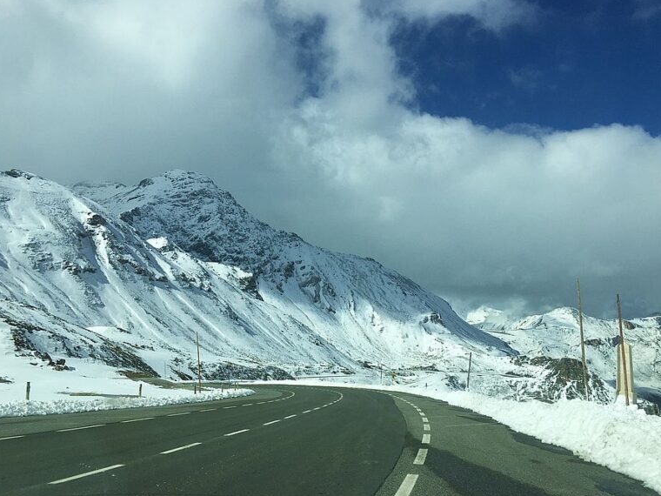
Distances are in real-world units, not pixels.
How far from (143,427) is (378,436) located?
290 inches

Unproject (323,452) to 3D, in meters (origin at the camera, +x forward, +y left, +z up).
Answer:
(12.54, 0.14, -4.32)

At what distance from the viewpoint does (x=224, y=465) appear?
10.7 metres

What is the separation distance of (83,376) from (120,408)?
38672 mm

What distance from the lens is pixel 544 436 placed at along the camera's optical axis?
1558 centimetres

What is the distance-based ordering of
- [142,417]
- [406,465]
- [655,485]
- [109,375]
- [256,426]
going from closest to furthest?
[655,485]
[406,465]
[256,426]
[142,417]
[109,375]

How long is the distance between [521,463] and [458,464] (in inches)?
48.1

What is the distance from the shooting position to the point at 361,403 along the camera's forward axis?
3551 cm

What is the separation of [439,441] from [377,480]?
236 inches

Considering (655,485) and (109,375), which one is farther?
(109,375)

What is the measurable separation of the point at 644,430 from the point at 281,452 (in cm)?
707

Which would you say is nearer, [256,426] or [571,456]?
[571,456]

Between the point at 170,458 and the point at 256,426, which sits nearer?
the point at 170,458

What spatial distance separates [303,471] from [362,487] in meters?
1.75

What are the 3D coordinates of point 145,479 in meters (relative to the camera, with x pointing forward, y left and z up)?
(9.22, 2.86, -3.60)

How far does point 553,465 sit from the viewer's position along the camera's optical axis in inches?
433

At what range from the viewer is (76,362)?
78.2 m

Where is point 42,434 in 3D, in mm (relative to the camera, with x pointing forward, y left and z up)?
(16196, 7853, -5089)

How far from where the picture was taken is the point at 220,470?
10103mm

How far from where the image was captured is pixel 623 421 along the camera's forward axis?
12051 millimetres

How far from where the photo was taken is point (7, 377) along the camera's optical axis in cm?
5222

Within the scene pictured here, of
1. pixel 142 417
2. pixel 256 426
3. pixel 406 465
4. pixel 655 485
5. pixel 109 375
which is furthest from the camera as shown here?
pixel 109 375

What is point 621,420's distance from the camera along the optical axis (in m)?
12.2
